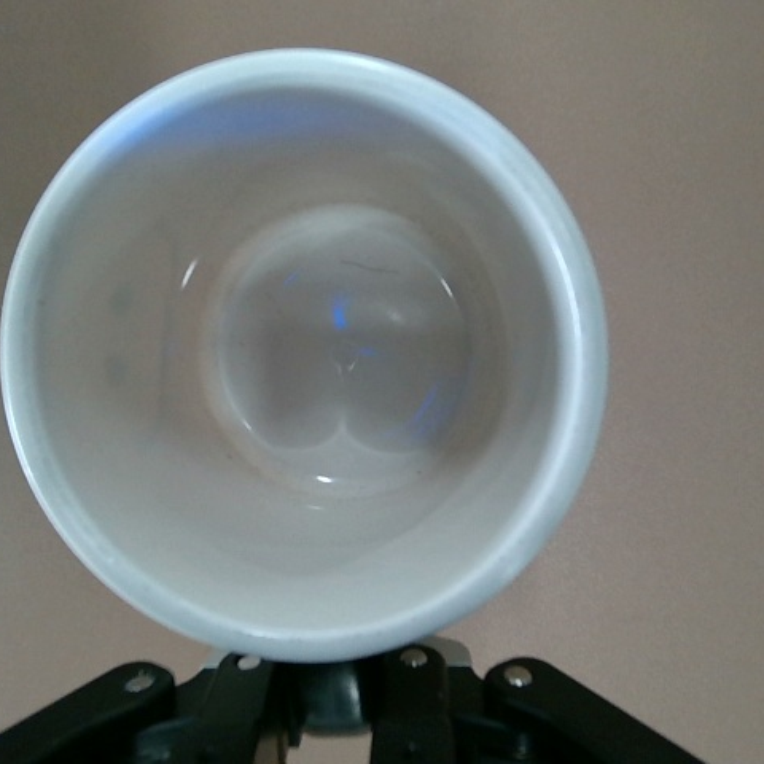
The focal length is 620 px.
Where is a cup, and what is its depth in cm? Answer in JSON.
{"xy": [306, 357], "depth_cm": 18.0}
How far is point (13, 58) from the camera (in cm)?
20.0
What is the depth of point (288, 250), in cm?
17.4
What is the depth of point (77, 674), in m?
0.212
